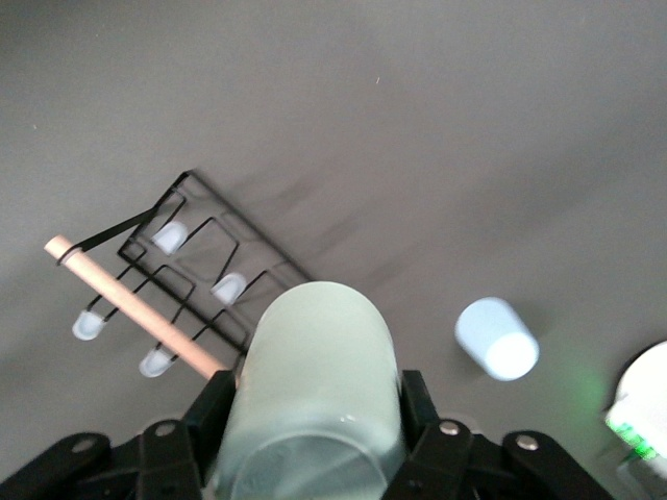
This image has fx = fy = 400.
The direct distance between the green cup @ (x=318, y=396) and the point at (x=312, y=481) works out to 0.023 m.
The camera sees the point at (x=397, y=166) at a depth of 0.460 m.
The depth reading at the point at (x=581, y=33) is 0.437 m.
